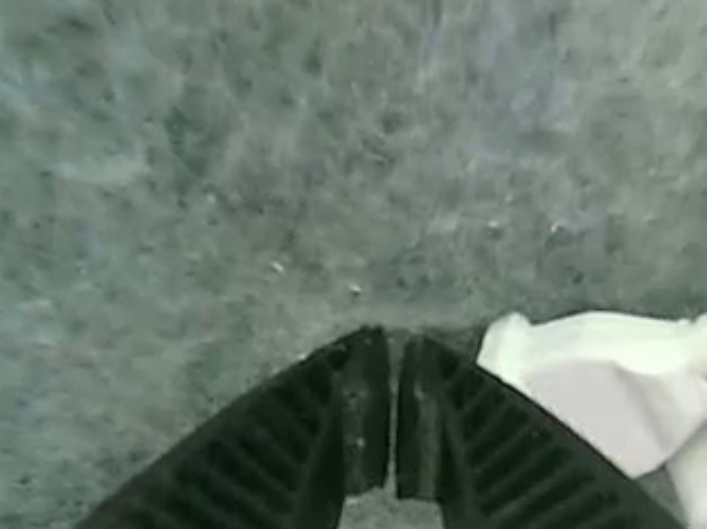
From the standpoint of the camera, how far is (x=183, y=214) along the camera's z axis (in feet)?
0.409

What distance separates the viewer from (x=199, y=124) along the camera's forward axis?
120mm

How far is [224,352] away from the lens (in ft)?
0.430

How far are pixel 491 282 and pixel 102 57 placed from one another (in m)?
0.052

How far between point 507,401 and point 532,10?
44mm

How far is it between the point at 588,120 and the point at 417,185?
2.1cm

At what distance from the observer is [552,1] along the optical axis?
0.109m

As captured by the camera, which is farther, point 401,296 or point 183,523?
point 401,296

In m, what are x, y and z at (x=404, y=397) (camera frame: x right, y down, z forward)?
(0.006, 0.016, 0.124)

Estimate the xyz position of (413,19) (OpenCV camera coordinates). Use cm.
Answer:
(0.7, -2.7, 11.2)

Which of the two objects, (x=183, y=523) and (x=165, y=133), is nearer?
(x=183, y=523)

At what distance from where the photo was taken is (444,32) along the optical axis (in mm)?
112

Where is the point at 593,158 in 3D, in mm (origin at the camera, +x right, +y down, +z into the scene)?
(28, -12, 116)

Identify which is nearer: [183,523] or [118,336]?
[183,523]

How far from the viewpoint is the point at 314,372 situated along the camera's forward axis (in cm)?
12.0

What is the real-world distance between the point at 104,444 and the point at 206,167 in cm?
4.1

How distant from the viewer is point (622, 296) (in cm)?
12.2

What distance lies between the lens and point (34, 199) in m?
0.126

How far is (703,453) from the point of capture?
0.377ft

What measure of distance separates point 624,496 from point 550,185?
0.037 meters

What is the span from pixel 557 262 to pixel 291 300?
3.3 cm
